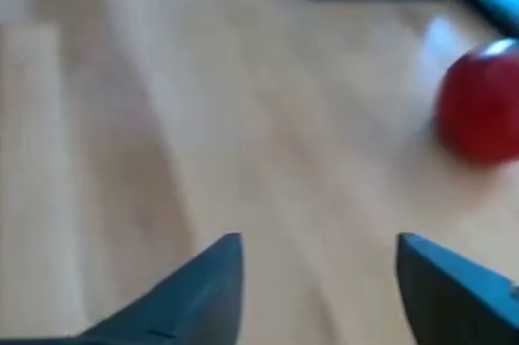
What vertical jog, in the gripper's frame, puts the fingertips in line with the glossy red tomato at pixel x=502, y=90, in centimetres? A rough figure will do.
2 up
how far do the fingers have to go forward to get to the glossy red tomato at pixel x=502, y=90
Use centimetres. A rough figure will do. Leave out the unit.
14
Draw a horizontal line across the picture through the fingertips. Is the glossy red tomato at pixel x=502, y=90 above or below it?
above
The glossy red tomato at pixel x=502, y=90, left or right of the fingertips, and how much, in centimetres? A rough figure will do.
11 right
